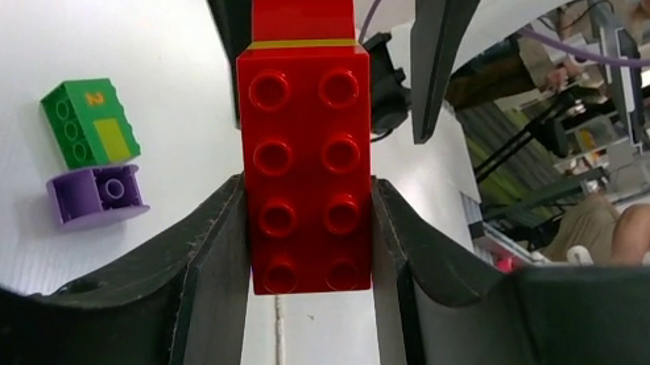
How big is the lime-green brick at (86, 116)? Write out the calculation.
Actual size ~ 6.4 cm
Opposite edges: (71, 80), (106, 164)
Apparent size = sqrt((106 - 71)**2 + (164 - 80)**2) = 91 px
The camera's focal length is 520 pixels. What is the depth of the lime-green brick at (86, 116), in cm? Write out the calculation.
Depth = focal length * actual size / apparent size = 520 * 6.4 / 91 = 36.6 cm
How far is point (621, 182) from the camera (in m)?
3.684
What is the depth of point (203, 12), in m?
0.568
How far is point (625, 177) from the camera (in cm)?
371.1
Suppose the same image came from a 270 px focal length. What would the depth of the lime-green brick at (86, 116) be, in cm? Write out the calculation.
Depth = focal length * actual size / apparent size = 270 * 6.4 / 91 = 19.0 cm
